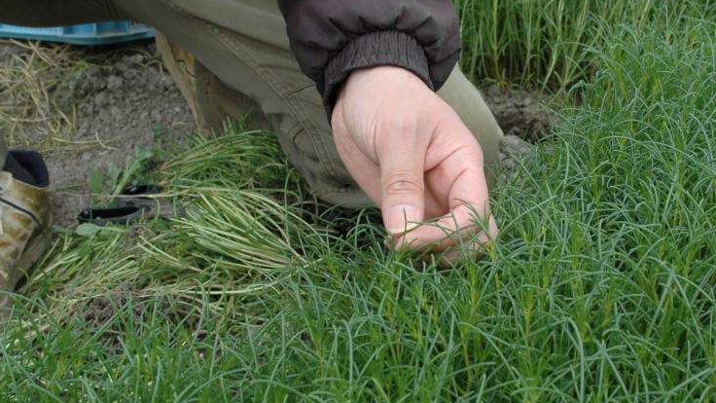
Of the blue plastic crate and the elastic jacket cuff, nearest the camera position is the elastic jacket cuff.
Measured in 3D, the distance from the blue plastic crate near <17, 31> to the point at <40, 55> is 0.07 m.
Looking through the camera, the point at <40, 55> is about 1.83 m away.
